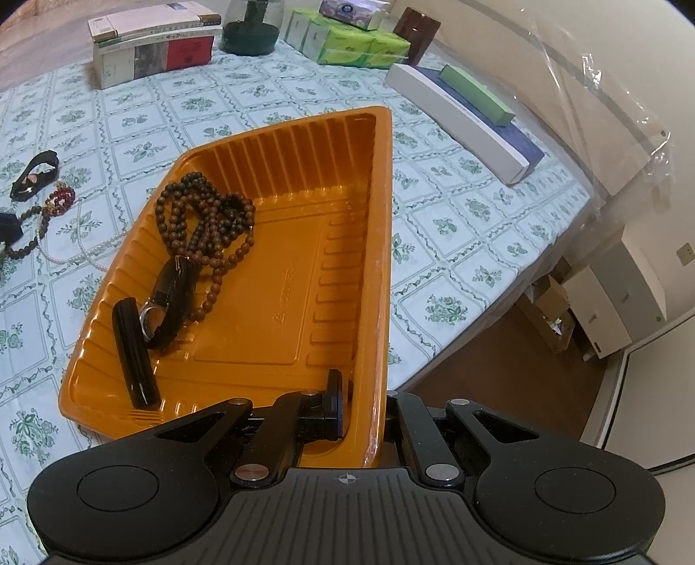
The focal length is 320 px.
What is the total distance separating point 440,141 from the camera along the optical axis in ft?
1.709

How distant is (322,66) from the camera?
1.731 feet

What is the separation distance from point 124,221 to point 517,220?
544mm

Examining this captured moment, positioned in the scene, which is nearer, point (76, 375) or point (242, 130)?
point (76, 375)

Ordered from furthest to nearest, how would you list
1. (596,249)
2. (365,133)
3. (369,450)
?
(596,249) > (365,133) > (369,450)

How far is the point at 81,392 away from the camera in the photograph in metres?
0.137

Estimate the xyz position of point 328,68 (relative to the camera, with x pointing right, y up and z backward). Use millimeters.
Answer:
(-37, 465, -526)

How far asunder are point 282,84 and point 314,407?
53.9 centimetres

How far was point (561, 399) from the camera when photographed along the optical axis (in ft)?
3.377

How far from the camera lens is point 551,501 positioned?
42 mm

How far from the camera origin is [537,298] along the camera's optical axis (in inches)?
43.79

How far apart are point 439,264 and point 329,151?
0.192m

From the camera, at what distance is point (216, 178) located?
269mm

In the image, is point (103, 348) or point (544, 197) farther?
point (544, 197)

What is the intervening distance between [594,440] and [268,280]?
4.276 feet

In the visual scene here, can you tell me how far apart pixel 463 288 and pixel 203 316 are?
0.901ft

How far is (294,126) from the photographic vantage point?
226 mm

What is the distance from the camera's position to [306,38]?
53.4 centimetres

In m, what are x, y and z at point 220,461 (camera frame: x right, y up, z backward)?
(-0.028, -0.036, -0.062)

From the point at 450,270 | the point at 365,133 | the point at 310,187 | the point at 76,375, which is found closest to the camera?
the point at 76,375

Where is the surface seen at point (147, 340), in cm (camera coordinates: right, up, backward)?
(-14.1, -2.8, -19.6)

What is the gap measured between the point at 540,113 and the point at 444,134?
38.86 inches

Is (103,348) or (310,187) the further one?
(310,187)
